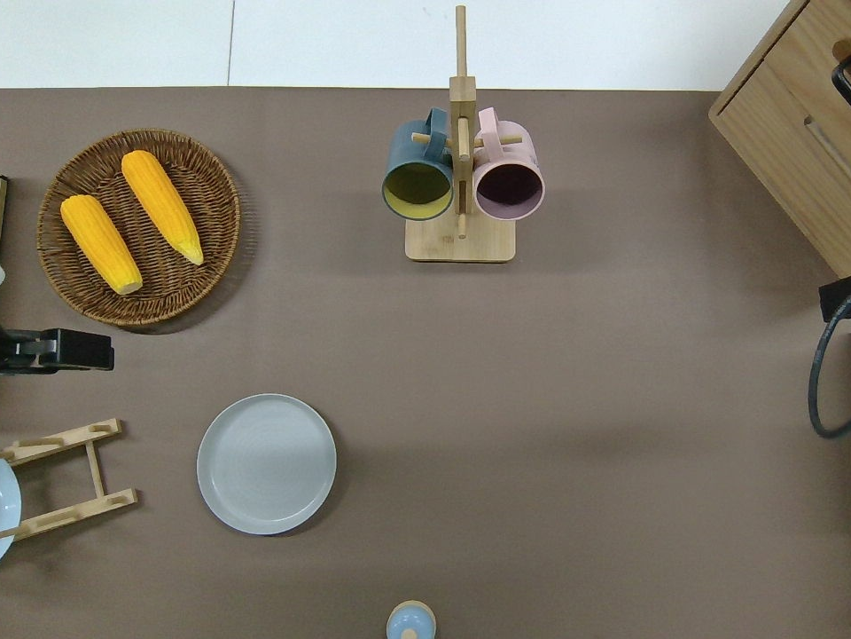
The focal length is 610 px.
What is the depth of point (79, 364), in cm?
48.7
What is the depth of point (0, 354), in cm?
44.6
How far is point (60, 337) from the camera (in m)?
0.47
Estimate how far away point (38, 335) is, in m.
0.49
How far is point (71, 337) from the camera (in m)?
0.48
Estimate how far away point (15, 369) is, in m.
0.48
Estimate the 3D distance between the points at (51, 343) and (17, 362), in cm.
3.1
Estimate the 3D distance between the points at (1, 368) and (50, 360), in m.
0.05
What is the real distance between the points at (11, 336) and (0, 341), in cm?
1.2
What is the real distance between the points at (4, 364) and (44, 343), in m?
0.04
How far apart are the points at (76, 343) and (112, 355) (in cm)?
7.0
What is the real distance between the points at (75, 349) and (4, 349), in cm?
4.5
